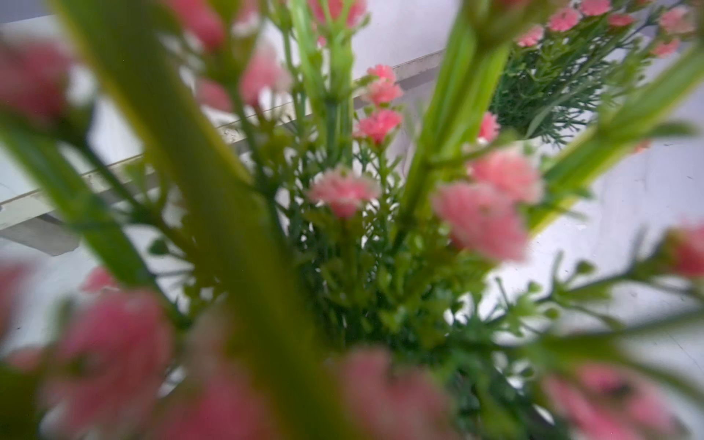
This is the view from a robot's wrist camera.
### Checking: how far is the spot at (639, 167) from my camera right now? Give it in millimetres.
260

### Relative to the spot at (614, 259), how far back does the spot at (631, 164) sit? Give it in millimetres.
53

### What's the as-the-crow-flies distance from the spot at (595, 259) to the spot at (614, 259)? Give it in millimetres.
17

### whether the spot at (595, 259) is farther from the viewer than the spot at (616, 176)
No.

